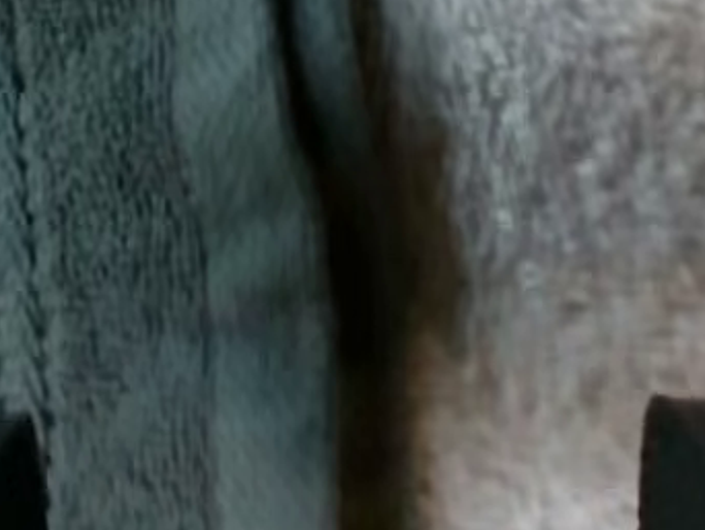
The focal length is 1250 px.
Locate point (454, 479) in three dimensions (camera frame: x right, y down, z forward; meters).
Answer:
(0.013, 0.027, 0.163)

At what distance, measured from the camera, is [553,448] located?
157mm

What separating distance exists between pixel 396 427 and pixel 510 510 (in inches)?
0.68

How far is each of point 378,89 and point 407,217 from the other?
0.02m

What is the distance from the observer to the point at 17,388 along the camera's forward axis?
180 mm

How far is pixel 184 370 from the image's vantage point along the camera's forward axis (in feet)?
0.56

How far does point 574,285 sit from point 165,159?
0.181ft

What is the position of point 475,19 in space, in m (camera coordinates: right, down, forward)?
(0.015, -0.030, 0.153)

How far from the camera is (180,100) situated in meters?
0.16

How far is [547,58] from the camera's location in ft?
0.49

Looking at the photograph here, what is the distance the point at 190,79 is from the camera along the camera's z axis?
0.533 feet

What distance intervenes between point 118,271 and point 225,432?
0.03 m

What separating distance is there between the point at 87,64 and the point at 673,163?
0.254ft

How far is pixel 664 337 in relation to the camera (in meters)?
0.15

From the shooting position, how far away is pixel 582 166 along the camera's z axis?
0.15 meters

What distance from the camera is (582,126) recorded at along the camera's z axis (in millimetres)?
150

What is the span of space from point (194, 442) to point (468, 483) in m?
0.04

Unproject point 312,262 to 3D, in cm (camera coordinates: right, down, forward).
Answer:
(-0.5, 0.0, 15.8)
